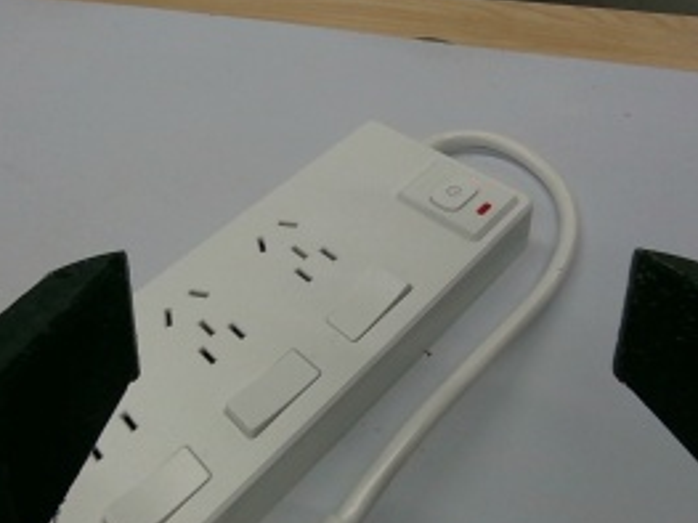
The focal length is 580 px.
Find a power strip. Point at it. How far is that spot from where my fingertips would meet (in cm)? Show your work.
Where the fingertips would meet: pixel (371, 272), depth ≈ 11.2 cm
Power strip: pixel (301, 309), depth ≈ 19.8 cm
Ahead = object depth - fingertip depth = 19.8 - 11.2 = 8.6 cm
Right of the fingertips ≈ -1.7 cm
Down from the fingertips ≈ 1.8 cm
Distance = √(ahead² + right² + down²) = √(8.6² + (-1.7)² + 1.8²) = 8.9 cm
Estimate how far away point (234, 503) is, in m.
0.162
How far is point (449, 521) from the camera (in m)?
0.171
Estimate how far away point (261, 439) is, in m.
0.170
